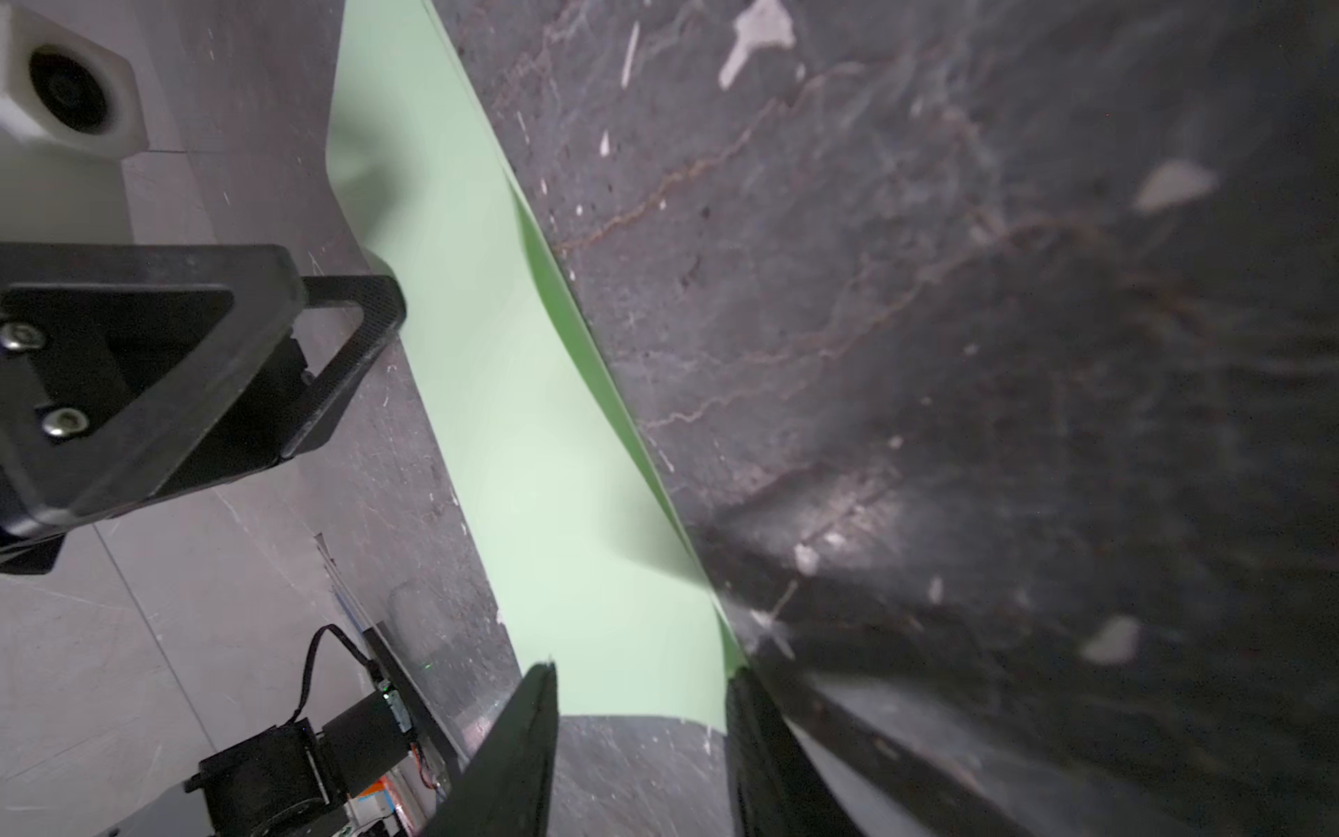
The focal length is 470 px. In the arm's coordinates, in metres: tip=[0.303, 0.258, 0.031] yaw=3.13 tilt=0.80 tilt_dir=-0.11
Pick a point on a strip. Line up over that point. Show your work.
Strip: pixel (521, 434)
Spot straight below the gripper: (695, 632)
Error right in the picture ~ -0.063 m
Error up in the picture ~ 0.027 m
Picture right, in the arm's axes = (cos(yaw), sin(yaw)) = (cos(3.13), sin(3.13)) = (-1.000, 0.012)
Picture up, in the arm's axes = (-sin(yaw), cos(yaw)) = (-0.012, -1.000)
Move = error right * picture right + error up * picture up = -0.063 * (-1.000, 0.012) + 0.027 * (-0.012, -1.000) = (0.063, -0.028) m
Goal = tip + move = (0.303, 0.258) + (0.063, -0.028) = (0.366, 0.230) m
Length of the move = sqrt(0.063**2 + (-0.028)**2) = 0.069 m
Already lined up (within 0.02 m)? 0.069 >= 0.02, so no
